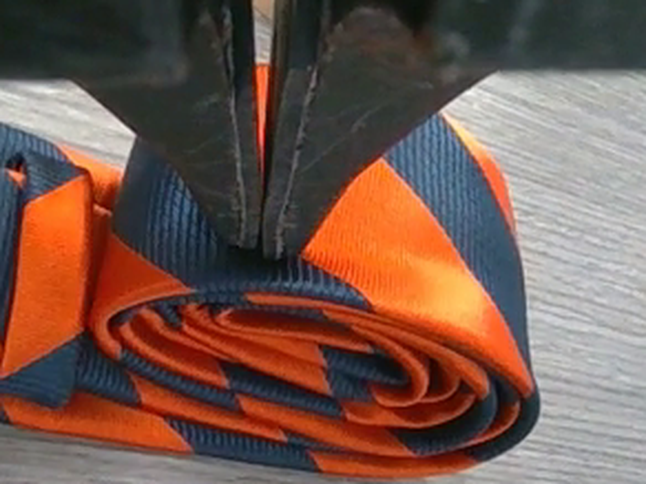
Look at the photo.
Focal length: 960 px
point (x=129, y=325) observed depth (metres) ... 0.148
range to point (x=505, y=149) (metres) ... 0.274
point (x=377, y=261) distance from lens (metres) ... 0.144
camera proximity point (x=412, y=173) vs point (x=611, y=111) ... point (x=412, y=173)
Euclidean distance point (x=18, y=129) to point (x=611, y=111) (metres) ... 0.210
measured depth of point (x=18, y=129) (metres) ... 0.168
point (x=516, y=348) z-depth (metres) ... 0.156
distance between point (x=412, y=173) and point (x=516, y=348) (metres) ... 0.033
